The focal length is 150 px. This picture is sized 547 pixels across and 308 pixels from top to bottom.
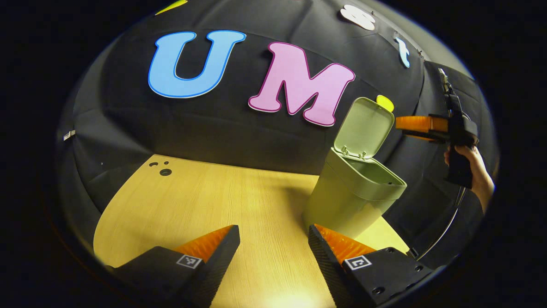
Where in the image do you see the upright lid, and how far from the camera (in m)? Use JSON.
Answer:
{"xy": [365, 127], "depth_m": 0.385}

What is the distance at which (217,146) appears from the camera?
1.881 feet

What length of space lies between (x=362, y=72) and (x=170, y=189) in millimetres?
915

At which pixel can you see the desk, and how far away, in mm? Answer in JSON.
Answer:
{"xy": [208, 200], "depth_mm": 440}

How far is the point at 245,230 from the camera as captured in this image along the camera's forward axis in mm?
370

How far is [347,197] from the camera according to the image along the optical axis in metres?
0.29

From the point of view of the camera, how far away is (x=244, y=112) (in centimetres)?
50.6

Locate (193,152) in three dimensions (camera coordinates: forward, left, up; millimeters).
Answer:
(572, 340, 12)

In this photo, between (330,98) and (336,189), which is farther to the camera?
(330,98)

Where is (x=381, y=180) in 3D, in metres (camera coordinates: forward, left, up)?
(0.387, -0.354, -0.093)

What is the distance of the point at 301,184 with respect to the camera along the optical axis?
2.237 ft

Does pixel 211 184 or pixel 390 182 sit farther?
pixel 211 184

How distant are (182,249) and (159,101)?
57.7 cm

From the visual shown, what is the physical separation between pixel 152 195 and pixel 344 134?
65.5cm

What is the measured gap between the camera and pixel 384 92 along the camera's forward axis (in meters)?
0.52

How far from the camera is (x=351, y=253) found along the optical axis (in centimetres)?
7.4

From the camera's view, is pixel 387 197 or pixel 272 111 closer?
pixel 387 197

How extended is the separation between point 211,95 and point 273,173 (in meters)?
0.48

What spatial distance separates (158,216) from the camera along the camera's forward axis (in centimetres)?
30.0
